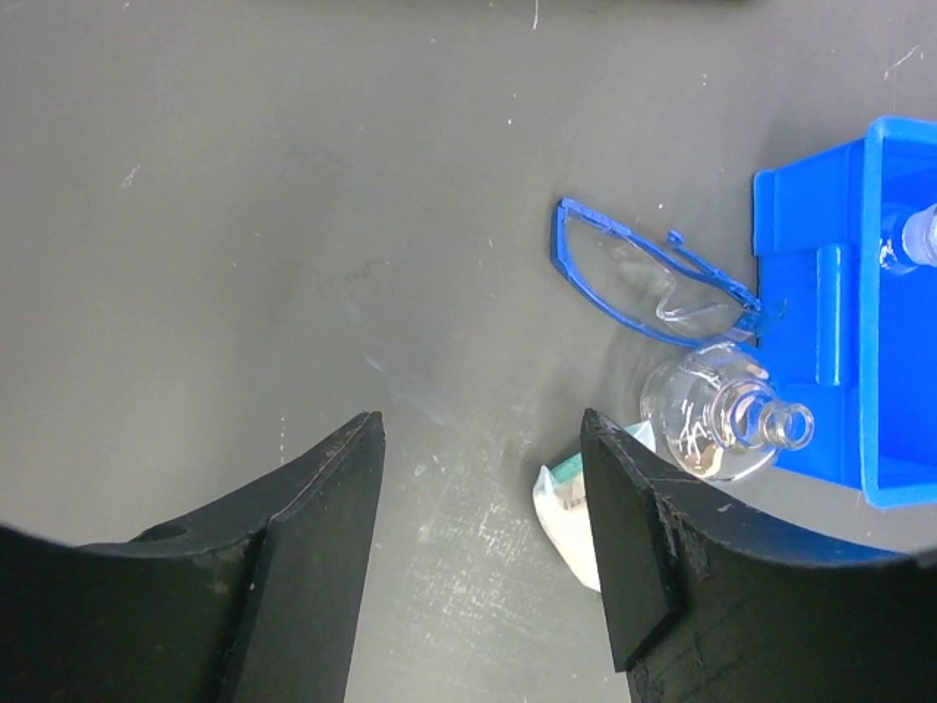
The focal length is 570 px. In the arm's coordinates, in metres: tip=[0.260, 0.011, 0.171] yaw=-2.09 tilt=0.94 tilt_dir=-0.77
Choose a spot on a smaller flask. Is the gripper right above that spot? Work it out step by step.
Smaller flask: pixel (710, 403)
Going straight down, the gripper lands at: (386, 398)
Offset right in the picture ~ 0.155 m
Offset up in the picture ~ -0.003 m
Picture right, in the arm's axes = (cos(yaw), sin(yaw)) = (cos(-2.09), sin(-2.09)) = (-0.496, -0.868)
Picture up, in the arm's axes = (-sin(yaw), cos(yaw)) = (0.868, -0.496)
Move = offset right * picture right + offset up * picture up = 0.155 * (-0.496, -0.868) + (-0.003) * (0.868, -0.496) = (-0.079, -0.133) m
Goal = tip + move = (0.260, 0.011) + (-0.079, -0.133) = (0.181, -0.122) m
Length of the move = sqrt((-0.079)**2 + (-0.133)**2) = 0.155 m
Lined up (within 0.02 m)? 0.155 >= 0.02, so no
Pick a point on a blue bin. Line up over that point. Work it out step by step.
Blue bin: pixel (851, 344)
Going straight down, the gripper lands at: (386, 398)
Offset right in the picture ~ 0.229 m
Offset up in the picture ~ 0.027 m
Picture right, in the arm's axes = (cos(yaw), sin(yaw)) = (cos(-2.09), sin(-2.09)) = (-0.496, -0.868)
Picture up, in the arm's axes = (-sin(yaw), cos(yaw)) = (0.868, -0.496)
Move = offset right * picture right + offset up * picture up = 0.229 * (-0.496, -0.868) + 0.027 * (0.868, -0.496) = (-0.090, -0.212) m
Goal = tip + move = (0.260, 0.011) + (-0.090, -0.212) = (0.170, -0.201) m
Length of the move = sqrt((-0.090)**2 + (-0.212)**2) = 0.230 m
Lined up already (within 0.02 m)? 0.230 >= 0.02, so no
